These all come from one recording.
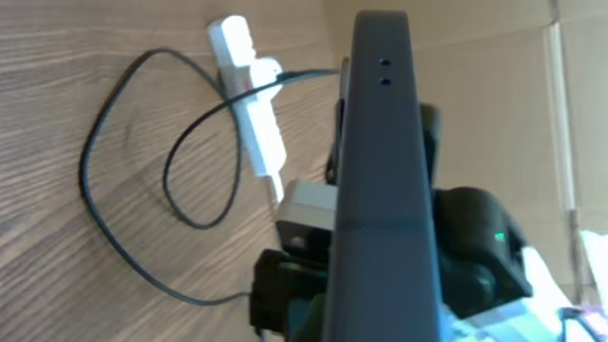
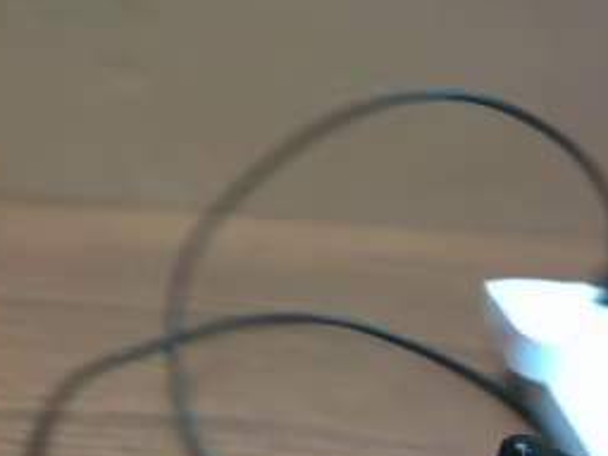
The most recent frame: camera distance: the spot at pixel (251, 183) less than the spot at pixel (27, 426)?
nope
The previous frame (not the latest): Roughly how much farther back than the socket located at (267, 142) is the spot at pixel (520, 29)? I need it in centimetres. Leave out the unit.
22.4
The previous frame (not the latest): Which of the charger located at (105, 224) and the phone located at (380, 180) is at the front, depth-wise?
phone
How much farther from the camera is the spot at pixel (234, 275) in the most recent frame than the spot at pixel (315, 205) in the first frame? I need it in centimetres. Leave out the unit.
32.8
